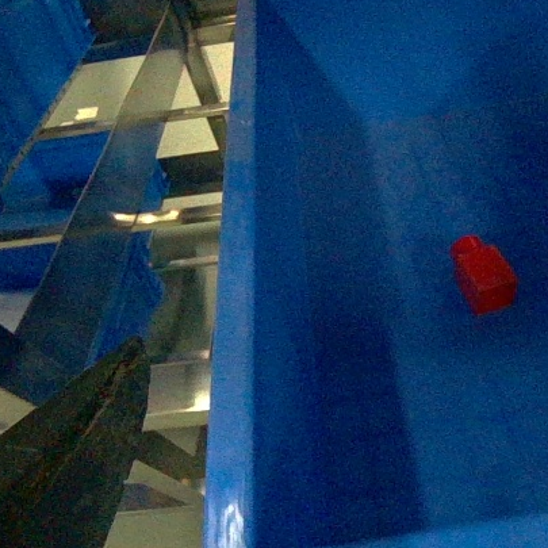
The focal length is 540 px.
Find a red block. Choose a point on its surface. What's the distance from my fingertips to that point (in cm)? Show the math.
Where the fingertips would meet: at (369, 359), depth ≈ 10.1 cm
Red block: at (485, 274), depth ≈ 39.1 cm
Forward = object depth - fingertip depth = 39.1 - 10.1 = 29.0 cm
Right of the fingertips ≈ 11.0 cm
Down from the fingertips ≈ 0.4 cm
Distance = √(forward² + right² + down²) = √(29.0² + 11.0² + 0.4²) = 31.0 cm
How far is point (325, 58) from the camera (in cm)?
53.4
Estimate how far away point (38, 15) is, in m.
0.738
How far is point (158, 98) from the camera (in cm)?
72.4
